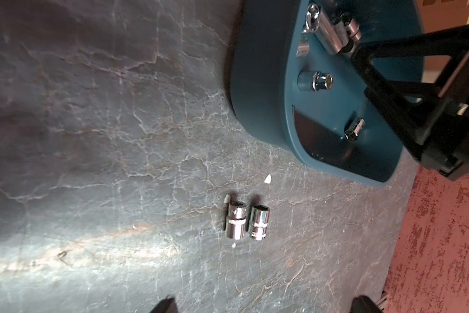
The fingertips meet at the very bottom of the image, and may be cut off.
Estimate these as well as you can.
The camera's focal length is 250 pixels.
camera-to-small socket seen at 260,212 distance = 8.5 inches
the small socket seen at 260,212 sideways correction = left 0.1 inches
